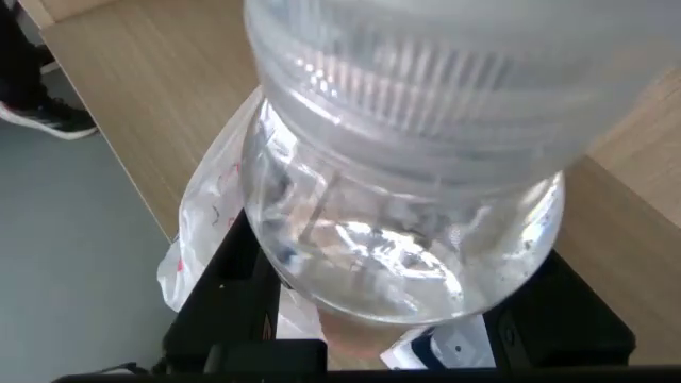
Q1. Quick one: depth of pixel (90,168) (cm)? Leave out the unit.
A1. 103.7

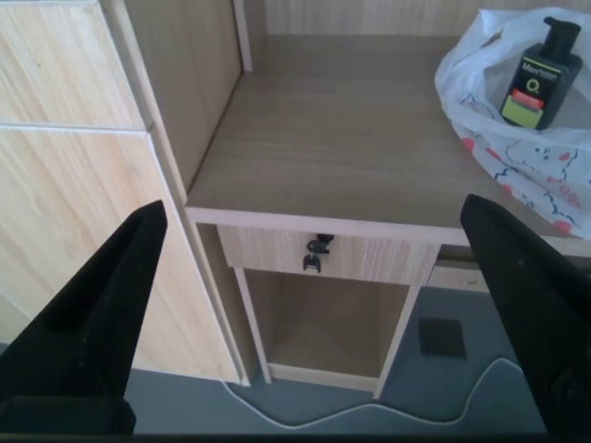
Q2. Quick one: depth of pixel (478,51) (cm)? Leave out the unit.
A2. 53.3

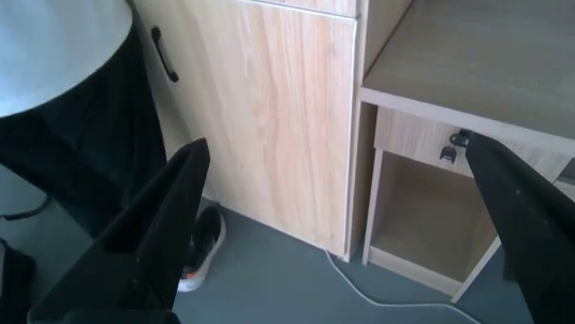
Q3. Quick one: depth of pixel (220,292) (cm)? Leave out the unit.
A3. 98.2

